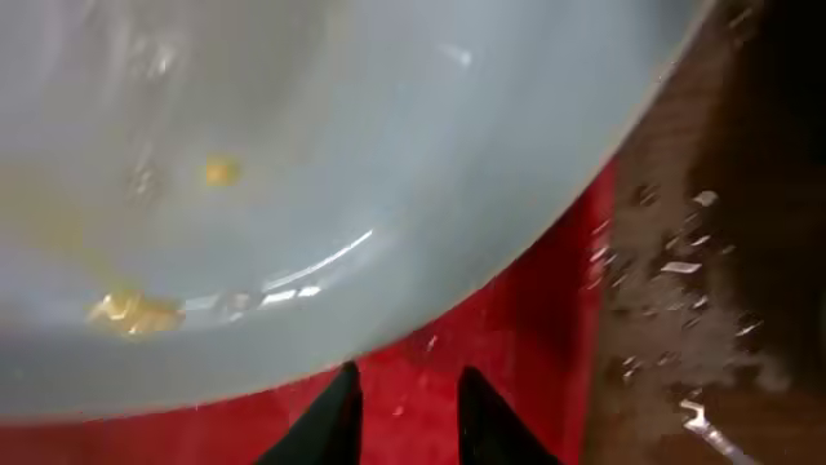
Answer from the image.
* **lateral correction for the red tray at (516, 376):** right
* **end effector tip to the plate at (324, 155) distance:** 2.2 in
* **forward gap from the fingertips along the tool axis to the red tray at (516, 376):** 0.8 in
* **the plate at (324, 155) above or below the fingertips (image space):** above
